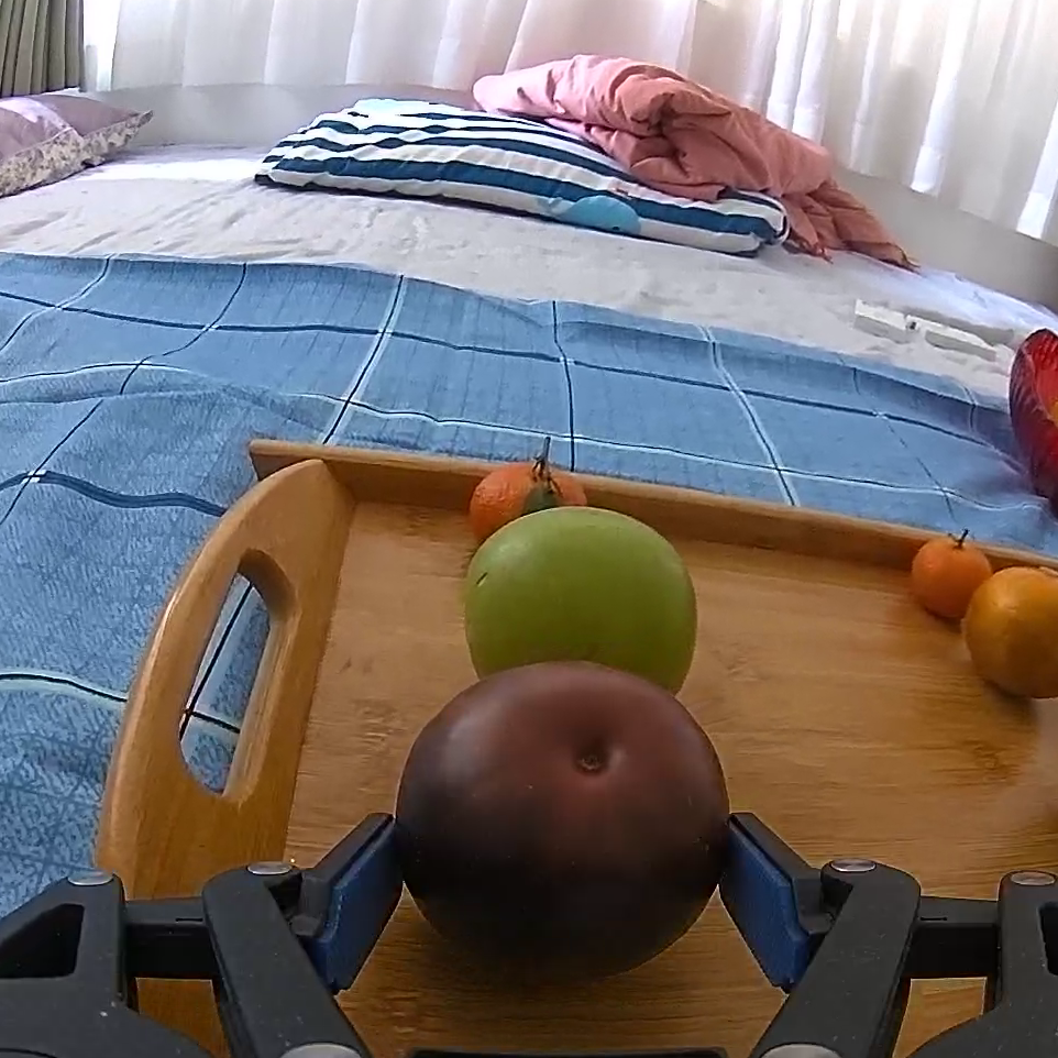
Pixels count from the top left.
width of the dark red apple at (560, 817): 5.7 centimetres
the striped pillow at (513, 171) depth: 91.2 centimetres
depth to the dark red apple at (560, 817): 12.6 centimetres
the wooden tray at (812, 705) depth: 25.3 centimetres
